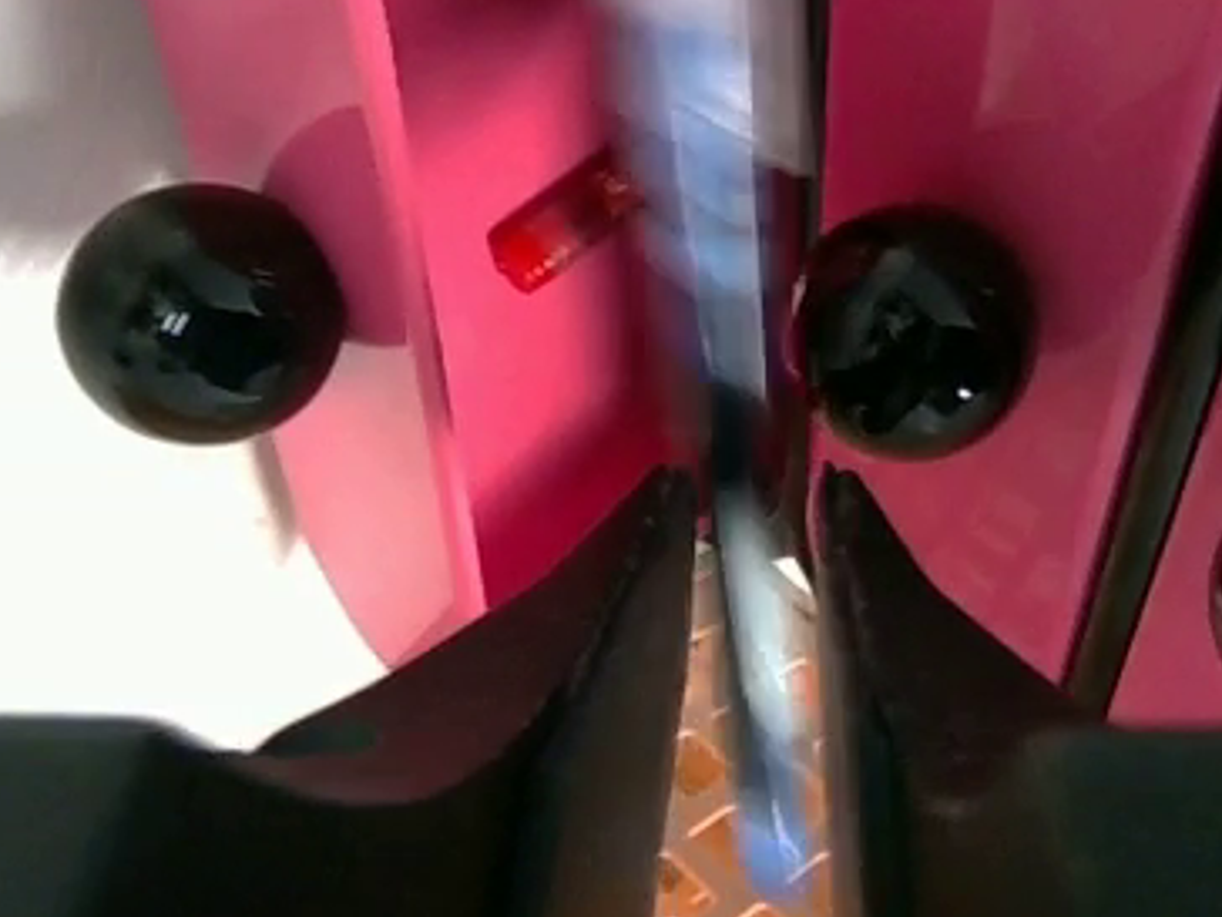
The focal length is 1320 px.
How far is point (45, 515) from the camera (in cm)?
18.7
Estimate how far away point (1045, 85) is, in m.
0.137
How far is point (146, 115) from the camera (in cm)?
16.9
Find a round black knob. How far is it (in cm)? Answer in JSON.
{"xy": [196, 297], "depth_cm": 14.0}
